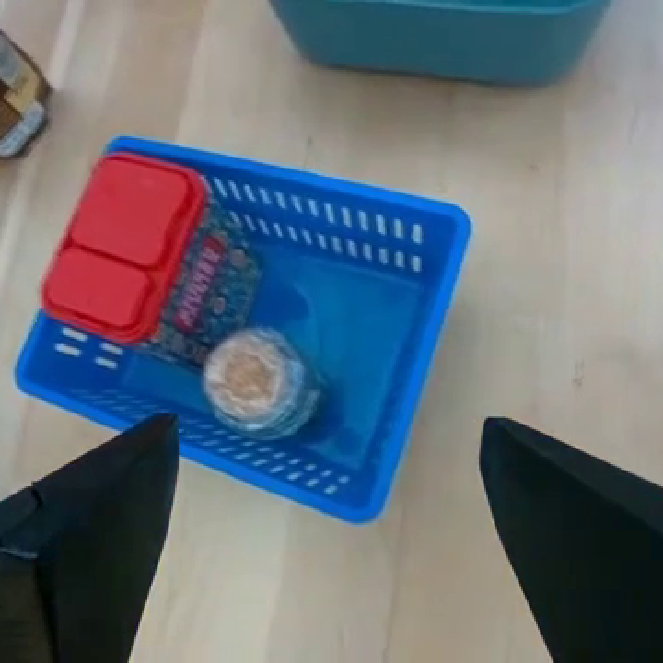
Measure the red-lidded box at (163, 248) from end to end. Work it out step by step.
Physical size: about 6.3 cm
Edge pixels: (130, 343), (191, 171)
Size in pixels = sqrt((191 - 130)^2 + (343 - 171)^2) = 182 px
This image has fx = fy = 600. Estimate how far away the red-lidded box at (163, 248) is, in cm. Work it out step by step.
Distance = focal length * physical size / size in pixels = 600 * 6.3 / 182 = 20.8 cm
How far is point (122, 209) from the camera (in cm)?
20.8
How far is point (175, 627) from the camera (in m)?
0.256
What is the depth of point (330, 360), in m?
0.261
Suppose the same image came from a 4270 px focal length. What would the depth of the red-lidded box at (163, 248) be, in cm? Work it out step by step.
Distance = focal length * physical size / size in pixels = 4270 * 6.3 / 182 = 147.8 cm
